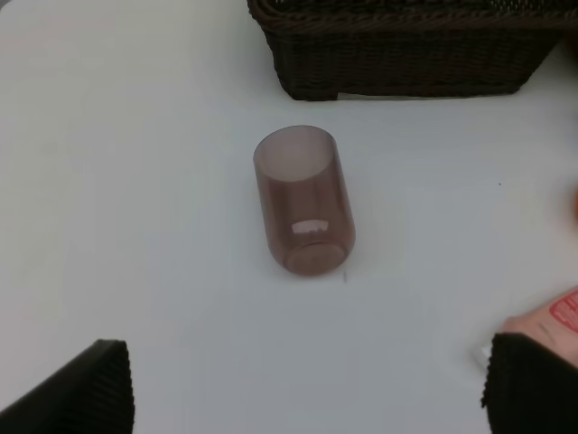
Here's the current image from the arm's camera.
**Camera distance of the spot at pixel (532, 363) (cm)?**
Approximately 10.3 centimetres.

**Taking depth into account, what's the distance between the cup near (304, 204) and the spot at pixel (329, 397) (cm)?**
Approximately 13.4 centimetres.

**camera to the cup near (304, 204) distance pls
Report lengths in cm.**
Approximately 39.7 centimetres.

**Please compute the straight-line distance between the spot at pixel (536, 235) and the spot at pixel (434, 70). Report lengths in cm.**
Approximately 17.6 centimetres.

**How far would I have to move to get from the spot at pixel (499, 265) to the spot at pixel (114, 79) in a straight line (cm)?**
Approximately 40.2 centimetres.

